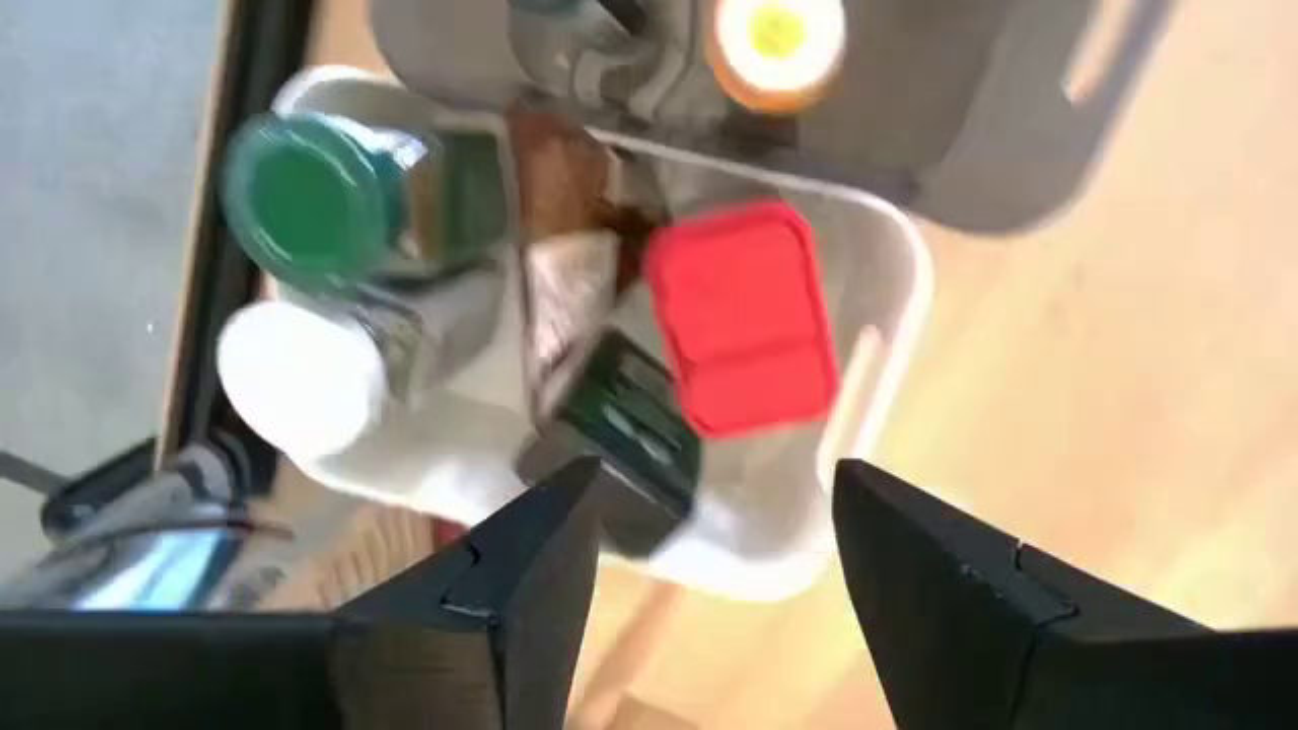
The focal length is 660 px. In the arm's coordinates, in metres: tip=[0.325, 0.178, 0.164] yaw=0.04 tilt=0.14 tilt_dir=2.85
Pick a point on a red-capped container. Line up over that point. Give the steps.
Red-capped container: pixel (741, 313)
Going straight down, the gripper lands at: (729, 350)
Gap right in the image ≈ 0.003 m
Gap up in the image ≈ 0.011 m
Image right, in the arm's axes = (cos(yaw), sin(yaw)) = (cos(0.04), sin(0.04)) = (0.999, 0.040)
Image up, in the arm's axes = (-sin(yaw), cos(yaw)) = (-0.040, 0.999)
Move = gap right × image right + gap up × image up = 0.003 × (0.999, 0.040) + 0.011 × (-0.040, 0.999) = (0.003, 0.011) m
New position = tip + move = (0.325, 0.178) + (0.003, 0.011) = (0.328, 0.189) m
Distance to move = √(0.003² + 0.011²) = 0.011 m
Lined up before the move (within 0.02 m)? 0.011 < 0.02, so yes
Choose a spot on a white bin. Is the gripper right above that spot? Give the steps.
White bin: pixel (893, 305)
Going straight down, the gripper lands at: (729, 350)
Gap right in the image ≈ 0.048 m
Gap up in the image ≈ 0.011 m
Image right, in the arm's axes = (cos(yaw), sin(yaw)) = (cos(0.04), sin(0.04)) = (0.999, 0.040)
Image up, in the arm's axes = (-sin(yaw), cos(yaw)) = (-0.040, 0.999)
Move = gap right × image right + gap up × image up = 0.048 × (0.999, 0.040) + 0.011 × (-0.040, 0.999) = (0.048, 0.013) m
New position = tip + move = (0.325, 0.178) + (0.048, 0.013) = (0.373, 0.191) m
Distance to move = √(0.048² + 0.013²) = 0.050 m
Lined up (within 0.02 m)? 0.050 ≥ 0.02, so no
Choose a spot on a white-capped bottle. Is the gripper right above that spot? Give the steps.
White-capped bottle: pixel (301, 376)
Going straight down, the gripper lands at: (729, 350)
Gap right in the image ≈ -0.118 m
Gap up in the image ≈ -0.004 m
Image right, in the arm's axes = (cos(yaw), sin(yaw)) = (cos(0.04), sin(0.04)) = (0.999, 0.040)
Image up, in the arm's axes = (-sin(yaw), cos(yaw)) = (-0.040, 0.999)
Move = gap right × image right + gap up × image up = -0.118 × (0.999, 0.040) + (-0.004) × (-0.040, 0.999) = (-0.118, -0.009) m
New position = tip + move = (0.325, 0.178) + (-0.118, -0.009) = (0.207, 0.169) m
Distance to move = √((-0.118)² + (-0.009)²) = 0.118 m
Lined up (within 0.02 m)? 0.118 ≥ 0.02, so no
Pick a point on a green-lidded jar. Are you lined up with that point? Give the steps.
Green-lidded jar: pixel (315, 187)
Going straight down, the gripper lands at: (729, 350)
Gap right in the image ≈ -0.102 m
Gap up in the image ≈ 0.047 m
Image right, in the arm's axes = (cos(yaw), sin(yaw)) = (cos(0.04), sin(0.04)) = (0.999, 0.040)
Image up, in the arm's axes = (-sin(yaw), cos(yaw)) = (-0.040, 0.999)
Move = gap right × image right + gap up × image up = -0.102 × (0.999, 0.040) + 0.047 × (-0.040, 0.999) = (-0.104, 0.043) m
New position = tip + move = (0.325, 0.178) + (-0.104, 0.043) = (0.221, 0.221) m
Distance to move = √((-0.104)² + 0.043²) = 0.113 m
Lined up (within 0.02 m)? 0.113 ≥ 0.02, so no
